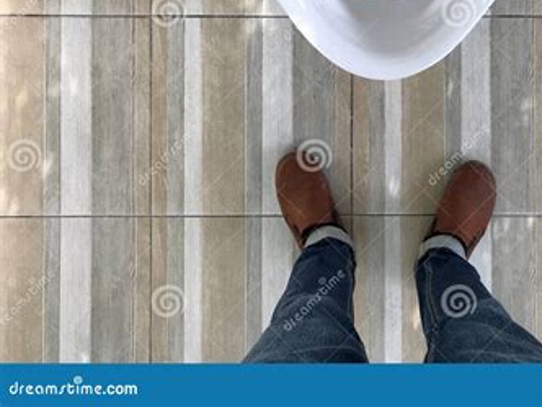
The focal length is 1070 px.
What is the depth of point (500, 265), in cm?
183.8
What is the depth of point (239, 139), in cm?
182.8
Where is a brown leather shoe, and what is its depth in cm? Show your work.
Pixel: (304, 196)
Endpoints: (289, 154), (314, 229)
Span in the image = sqrt((314 - 289)^2 + (229 - 154)^2) = 79 px
Real span ≈ 13.2 cm
Distance = focal length * real span / span in the image = 1070 * 13.2 / 79 = 178.8 cm
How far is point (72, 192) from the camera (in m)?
1.829
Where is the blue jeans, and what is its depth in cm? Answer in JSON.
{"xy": [441, 314], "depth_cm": 165.8}
